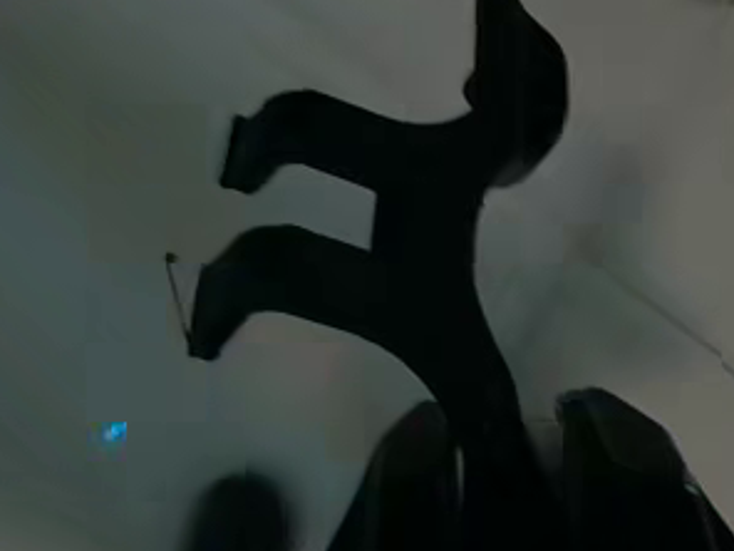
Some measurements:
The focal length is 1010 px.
Is it more than 2 inches from the camera to pixel <407, 304>? Format: JSON
=> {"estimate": true}
Is it more than 6 inches from the camera to pixel <435, 299>? Format: JSON
=> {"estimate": false}
Is it more than 23 inches from the camera to pixel <581, 251>? Format: JSON
=> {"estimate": true}
Is it more than 2.1 inches from the camera to pixel <499, 418>? Format: JSON
=> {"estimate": true}
Is it more than 41 inches from the camera to pixel <732, 361>? Format: JSON
=> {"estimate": false}
Is it more than 10 inches from the camera to pixel <685, 318>? Format: JSON
=> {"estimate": true}
